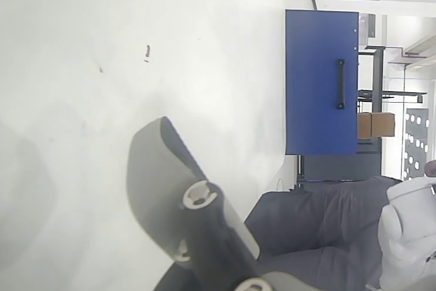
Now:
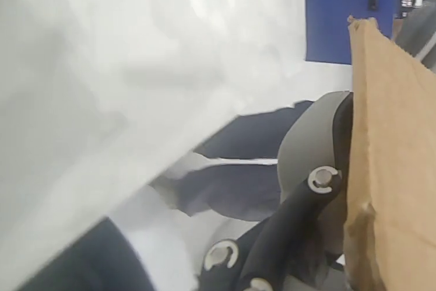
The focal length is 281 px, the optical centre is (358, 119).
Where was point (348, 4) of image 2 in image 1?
[320, 105]
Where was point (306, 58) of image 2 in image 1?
[286, 152]
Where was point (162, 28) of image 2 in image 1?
[224, 140]
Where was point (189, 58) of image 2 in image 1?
[233, 162]
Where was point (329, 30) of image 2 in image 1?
[305, 127]
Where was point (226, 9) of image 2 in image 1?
[250, 119]
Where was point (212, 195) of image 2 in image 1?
out of view
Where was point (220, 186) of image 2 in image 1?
out of view
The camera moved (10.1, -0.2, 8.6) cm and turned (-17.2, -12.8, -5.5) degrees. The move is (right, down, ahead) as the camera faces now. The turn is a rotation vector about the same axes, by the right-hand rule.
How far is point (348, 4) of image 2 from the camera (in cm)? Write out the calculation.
Same point in image 1: (320, 105)
Lens distortion: small
With the camera's turn undone = (320, 105) rotated by (17.2, 12.8, 5.5) degrees = (389, 16)
Shift in x = 389 − 348 = 41 px
Pixels from centre = 389 − 358 = 31 px
Depth = (focal length × move right − pixels from centre × move ahead) ÷ shift = (281 × 10.1 − 31 × 8.6) ÷ 41 = (2838.1 − 266.6) ÷ 41 = 2571.5 ÷ 41 = 62.7 cm
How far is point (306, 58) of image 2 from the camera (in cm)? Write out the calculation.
Same point in image 1: (286, 152)
Lens distortion: small
With the camera's turn undone = (286, 152) rotated by (17.2, 12.8, 5.5) degrees = (351, 63)
Shift in x = 351 − 306 = 45 px
Pixels from centre = 351 − 358 = -7 px
Depth = (focal length × move right − pixels from centre × move ahead) ÷ shift = (281 × 10.1 − (-7) × 8.6) ÷ 45 = (2838.1 − (-60.2)) ÷ 45 = 2898.3 ÷ 45 = 64.4 cm
